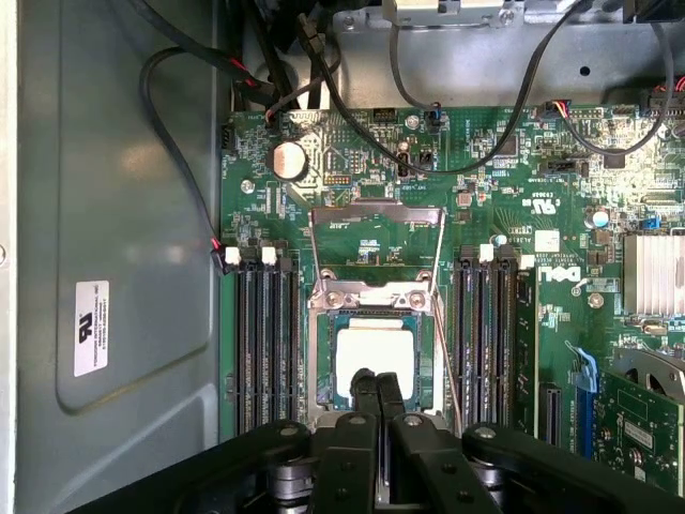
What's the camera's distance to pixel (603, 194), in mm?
229 millimeters
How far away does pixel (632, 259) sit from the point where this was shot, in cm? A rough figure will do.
22 centimeters
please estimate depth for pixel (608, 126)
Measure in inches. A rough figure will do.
9 inches
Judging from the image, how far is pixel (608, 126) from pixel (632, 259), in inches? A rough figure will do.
3 inches
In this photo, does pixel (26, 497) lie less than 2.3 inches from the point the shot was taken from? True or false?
false
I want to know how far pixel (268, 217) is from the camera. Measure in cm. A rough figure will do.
24 centimeters
